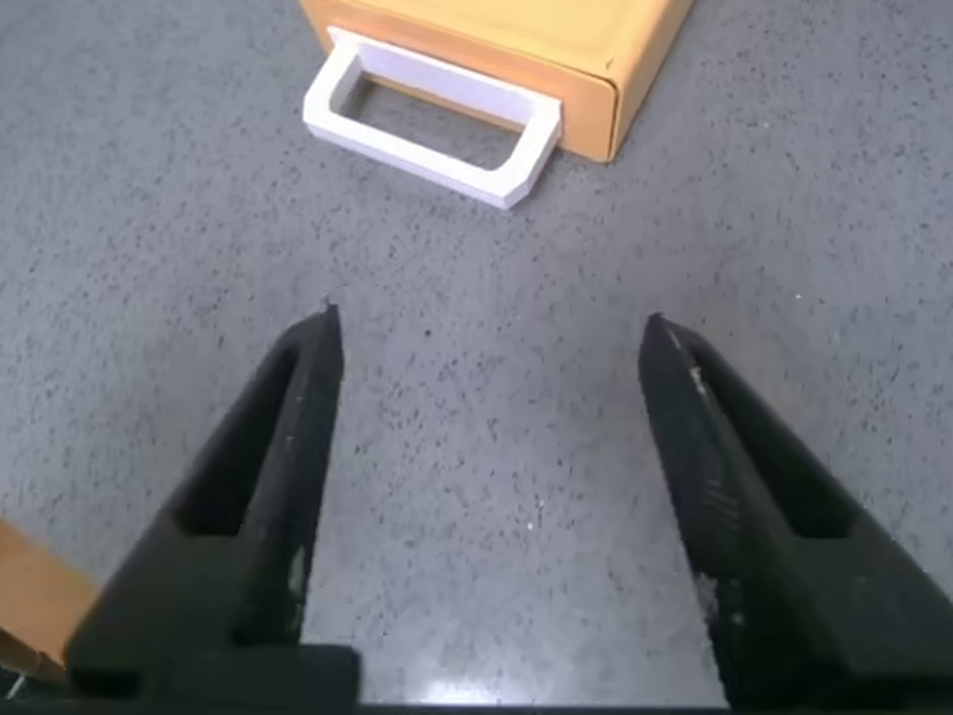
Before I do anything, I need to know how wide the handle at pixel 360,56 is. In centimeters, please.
~6.3 centimeters

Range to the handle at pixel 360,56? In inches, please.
~15.2 inches

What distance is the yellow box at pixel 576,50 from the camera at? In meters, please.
~0.315 meters

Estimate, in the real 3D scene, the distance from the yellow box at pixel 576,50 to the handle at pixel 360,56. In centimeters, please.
~13.9 centimeters

